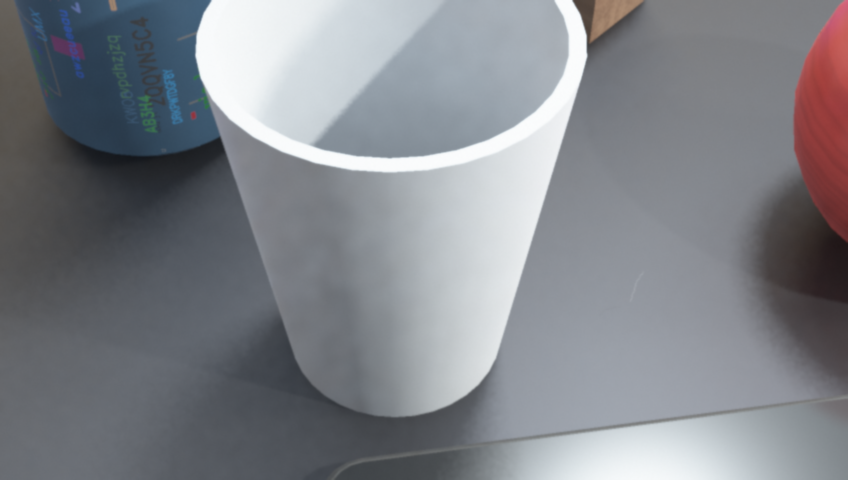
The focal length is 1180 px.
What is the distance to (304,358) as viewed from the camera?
0.26 m

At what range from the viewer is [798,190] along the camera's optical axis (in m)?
0.31

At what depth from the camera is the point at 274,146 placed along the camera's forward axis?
196mm

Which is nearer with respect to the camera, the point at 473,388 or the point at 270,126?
the point at 270,126

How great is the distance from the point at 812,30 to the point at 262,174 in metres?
0.22

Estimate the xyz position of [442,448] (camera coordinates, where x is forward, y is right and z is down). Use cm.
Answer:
(25.1, 0.4, 4.4)

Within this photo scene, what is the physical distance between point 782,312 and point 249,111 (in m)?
0.14

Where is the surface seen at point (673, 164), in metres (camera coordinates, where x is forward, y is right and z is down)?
(0.320, 0.068, -0.020)

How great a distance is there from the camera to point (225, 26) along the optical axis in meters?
0.22

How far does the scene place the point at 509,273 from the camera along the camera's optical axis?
0.24 metres

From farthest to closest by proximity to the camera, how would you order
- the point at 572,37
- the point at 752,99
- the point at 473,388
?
the point at 752,99 → the point at 473,388 → the point at 572,37

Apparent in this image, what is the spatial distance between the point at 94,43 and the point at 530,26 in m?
0.11

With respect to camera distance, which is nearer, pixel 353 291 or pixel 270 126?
pixel 353 291

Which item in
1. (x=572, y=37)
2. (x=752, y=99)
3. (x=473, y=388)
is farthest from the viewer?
(x=752, y=99)

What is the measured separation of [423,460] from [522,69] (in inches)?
3.30

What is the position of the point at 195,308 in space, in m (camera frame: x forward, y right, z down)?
(0.285, -0.055, 0.017)

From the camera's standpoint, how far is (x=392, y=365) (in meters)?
0.24

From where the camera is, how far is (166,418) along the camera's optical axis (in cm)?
26.4

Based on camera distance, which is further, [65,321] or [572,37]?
[65,321]

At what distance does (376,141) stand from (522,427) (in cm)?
7.3

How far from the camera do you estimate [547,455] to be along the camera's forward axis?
249 mm

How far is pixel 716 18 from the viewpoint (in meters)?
0.36

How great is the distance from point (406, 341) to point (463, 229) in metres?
0.04
